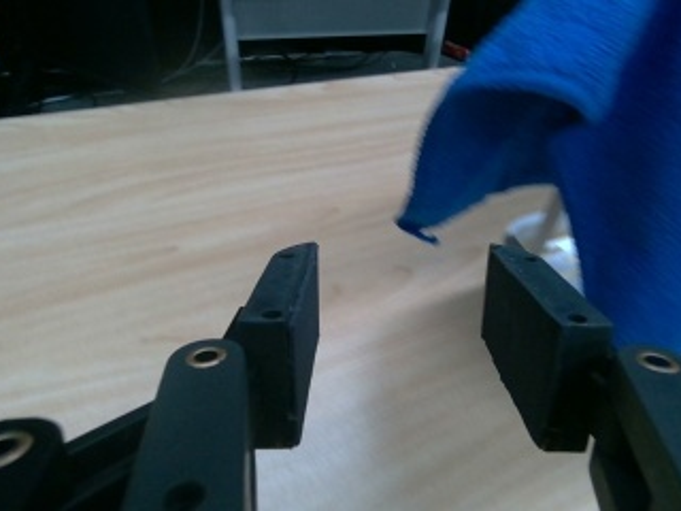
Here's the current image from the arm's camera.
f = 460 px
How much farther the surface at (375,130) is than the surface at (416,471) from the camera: 18.7 cm.
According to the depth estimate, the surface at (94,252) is 25.7 cm from the camera.
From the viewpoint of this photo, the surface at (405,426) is 19.4 cm away.
